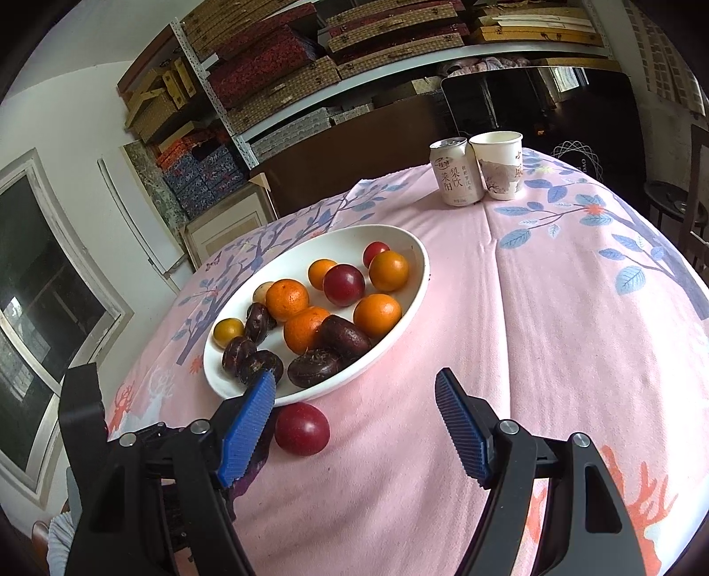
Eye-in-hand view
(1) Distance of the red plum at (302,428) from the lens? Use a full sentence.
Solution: The red plum at (302,428) has a depth from the camera of 16.1 cm.
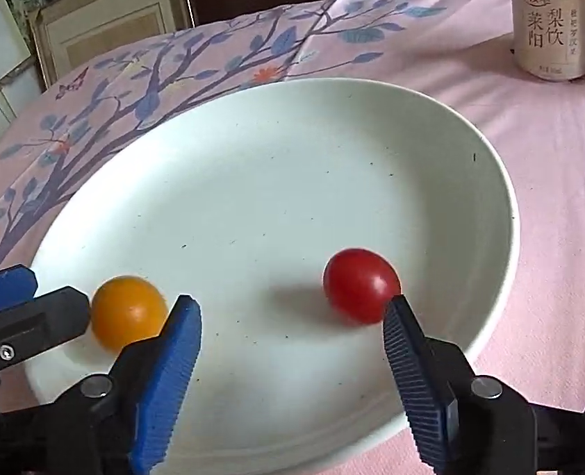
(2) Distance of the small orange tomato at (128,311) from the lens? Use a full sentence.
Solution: The small orange tomato at (128,311) has a depth from the camera of 16.9 cm.
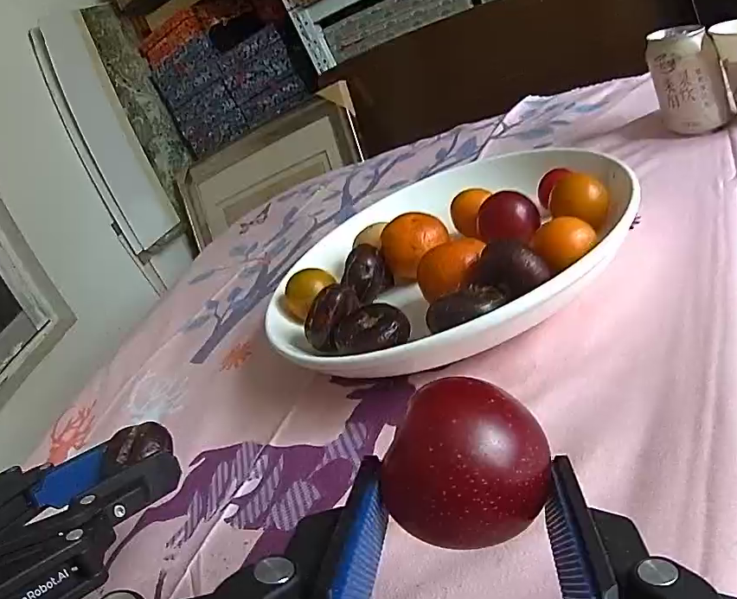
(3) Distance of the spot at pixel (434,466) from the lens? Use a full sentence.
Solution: The spot at pixel (434,466) has a depth from the camera of 10.2 cm.
